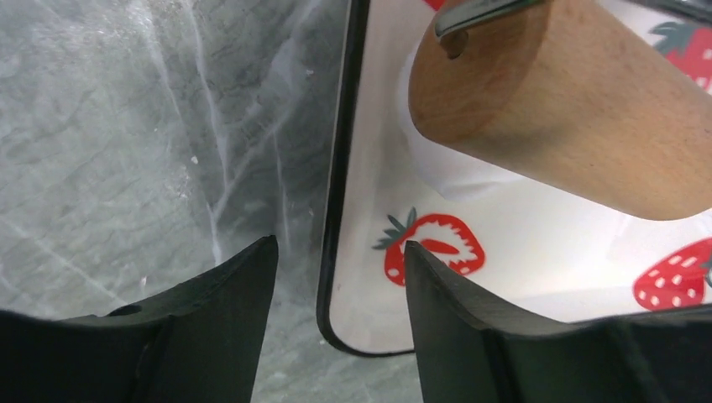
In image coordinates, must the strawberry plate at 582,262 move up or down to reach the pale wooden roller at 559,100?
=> up
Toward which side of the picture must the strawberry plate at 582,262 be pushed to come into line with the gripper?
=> left
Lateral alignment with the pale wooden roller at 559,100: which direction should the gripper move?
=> right
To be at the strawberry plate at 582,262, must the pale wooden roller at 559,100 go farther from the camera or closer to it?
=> farther
